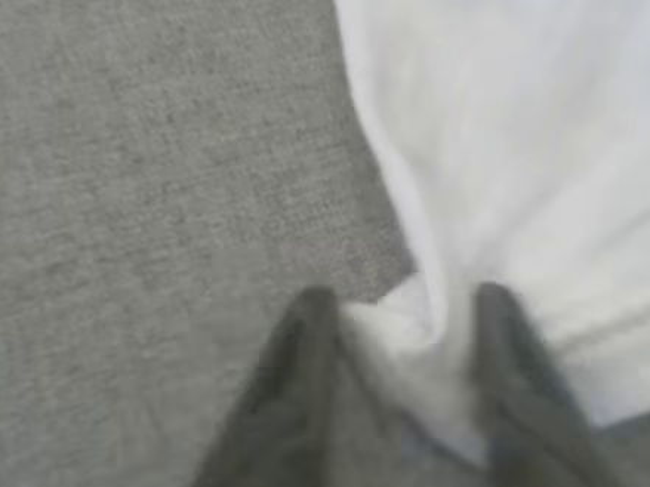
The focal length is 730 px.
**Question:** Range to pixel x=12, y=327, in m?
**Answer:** 0.101

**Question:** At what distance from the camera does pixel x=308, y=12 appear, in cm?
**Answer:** 13.0

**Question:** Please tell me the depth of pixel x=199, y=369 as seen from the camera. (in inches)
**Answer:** 3.9

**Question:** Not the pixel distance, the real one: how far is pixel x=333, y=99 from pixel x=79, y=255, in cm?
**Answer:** 4.7

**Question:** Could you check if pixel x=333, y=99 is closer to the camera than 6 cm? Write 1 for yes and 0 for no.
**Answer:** 0

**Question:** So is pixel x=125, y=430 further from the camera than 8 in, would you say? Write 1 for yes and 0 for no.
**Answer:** 0

